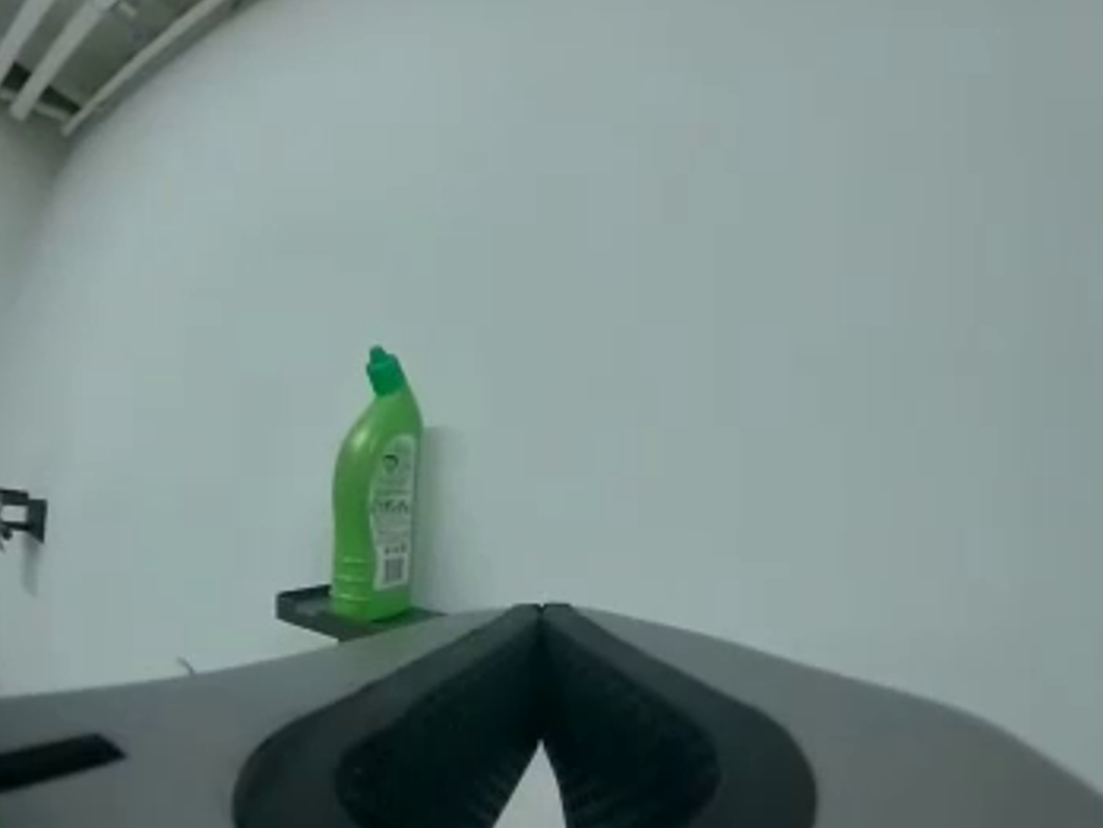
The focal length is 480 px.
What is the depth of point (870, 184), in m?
0.367
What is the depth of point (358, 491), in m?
0.369
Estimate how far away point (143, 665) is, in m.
0.535
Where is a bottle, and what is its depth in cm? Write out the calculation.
Location: (374, 485)
Opposite edges: (332, 483), (415, 487)
Size in pixels = sqrt((415 - 332)^2 + (487 - 483)^2) = 83 px
True size: about 7.1 cm
Depth = focal length * true size / size in pixels = 480 * 7.1 / 83 = 41.1 cm
